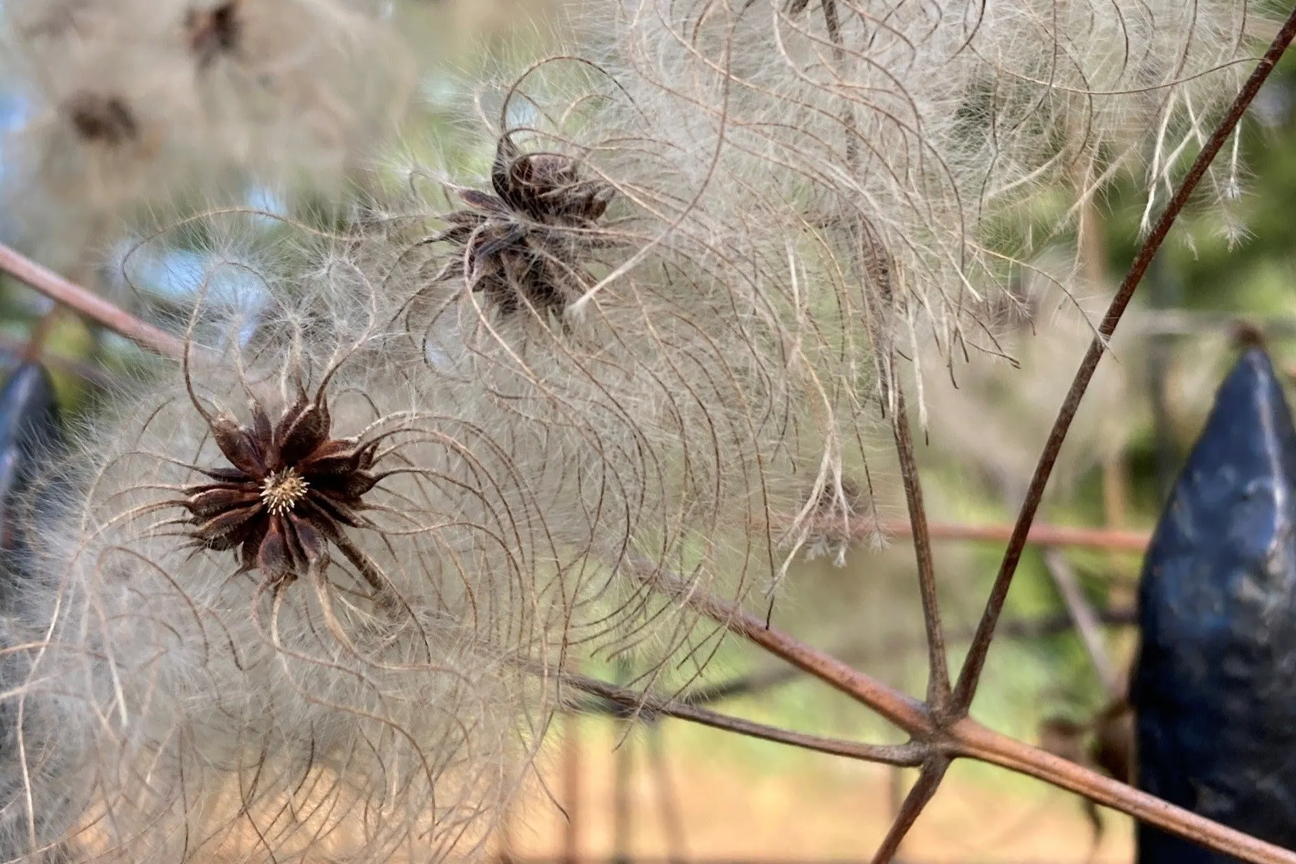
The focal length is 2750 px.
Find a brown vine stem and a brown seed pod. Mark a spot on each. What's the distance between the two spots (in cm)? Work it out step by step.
Brown vine stem: at (1009, 750), depth ~ 20.1 cm
Brown seed pod: at (285, 492), depth ~ 20.0 cm
Difference in the image plane ~ 5.6 cm
Depth difference = 20.1 - 20.0 = 0.1 cm
Distance = sqrt(difference in the image plane**2 + depth difference**2) = sqrt(5.6**2 + 0.1**2) = 5.6 cm
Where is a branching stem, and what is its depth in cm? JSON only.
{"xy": [1168, 217], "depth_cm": 19.6}
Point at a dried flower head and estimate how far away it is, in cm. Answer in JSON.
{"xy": [925, 24], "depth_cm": 21.4}
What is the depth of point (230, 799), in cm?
21.5
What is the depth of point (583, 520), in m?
0.21
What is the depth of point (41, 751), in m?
0.21
